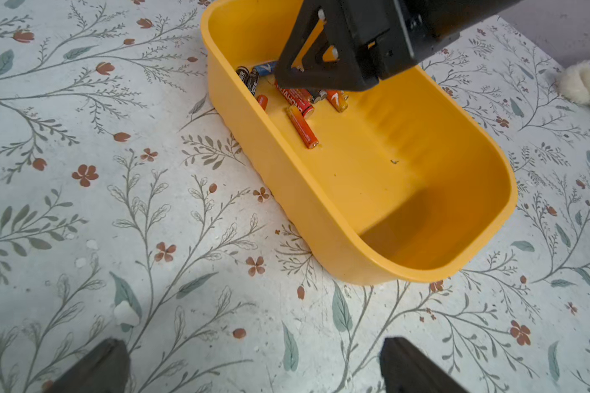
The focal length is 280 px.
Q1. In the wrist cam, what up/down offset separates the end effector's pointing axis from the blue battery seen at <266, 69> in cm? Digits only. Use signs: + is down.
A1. -6.5

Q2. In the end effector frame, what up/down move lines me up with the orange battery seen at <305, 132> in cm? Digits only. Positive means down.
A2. -2.1

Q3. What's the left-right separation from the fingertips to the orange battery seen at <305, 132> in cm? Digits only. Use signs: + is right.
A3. +3.8

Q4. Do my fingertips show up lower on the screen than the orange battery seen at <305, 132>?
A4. yes

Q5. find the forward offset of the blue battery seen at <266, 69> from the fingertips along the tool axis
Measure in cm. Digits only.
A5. 23.7

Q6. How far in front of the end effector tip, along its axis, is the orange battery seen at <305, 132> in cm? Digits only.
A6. 18.3

